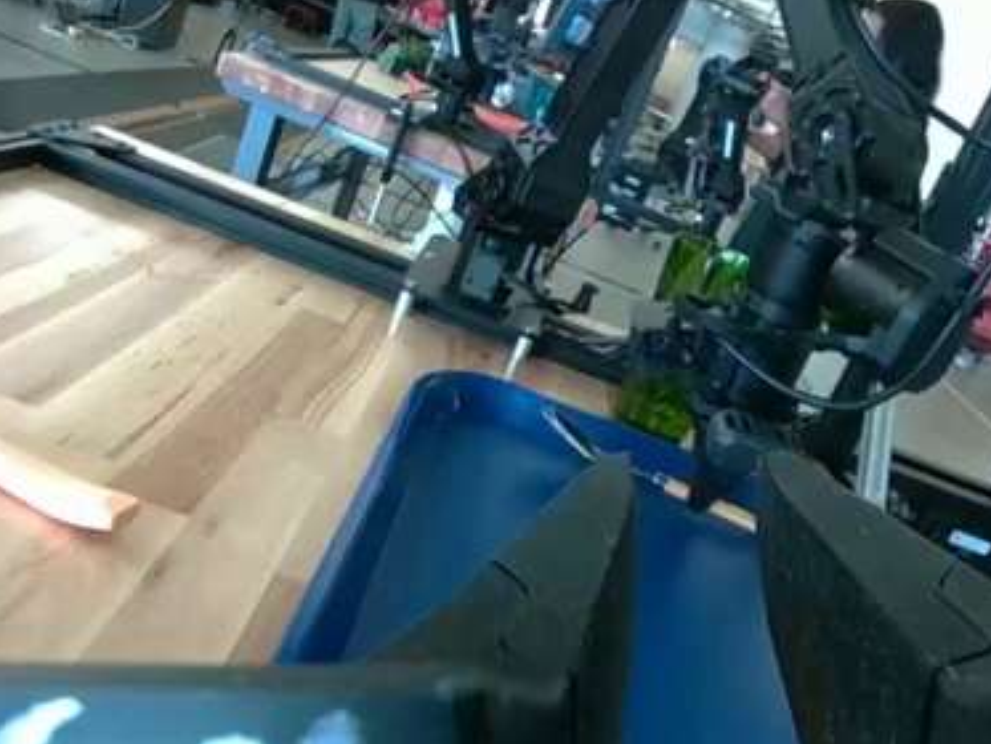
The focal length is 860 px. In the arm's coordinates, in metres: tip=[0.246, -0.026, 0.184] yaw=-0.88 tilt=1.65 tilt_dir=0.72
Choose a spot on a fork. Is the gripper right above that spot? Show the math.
Fork: at (94, 508)
Going straight down, the gripper lands: below the picture
Error right in the picture ≈ -0.168 m
Error up in the picture ≈ 0.218 m
Picture right, in the arm's axes = (cos(yaw), sin(yaw)) = (cos(-0.88), sin(-0.88)) = (0.637, -0.771)
Picture up, in the arm's axes = (-sin(yaw), cos(yaw)) = (0.771, 0.637)
Move = error right * picture right + error up * picture up = -0.168 * (0.637, -0.771) + 0.218 * (0.771, 0.637) = (0.061, 0.268) m
Target = tip + move = (0.246, -0.026) + (0.061, 0.268) = (0.307, 0.242) m
Distance to move = sqrt(0.061^2 + 0.268^2) = 0.275 m
Lined up (within 0.02 m)? 0.275 >= 0.02, so no
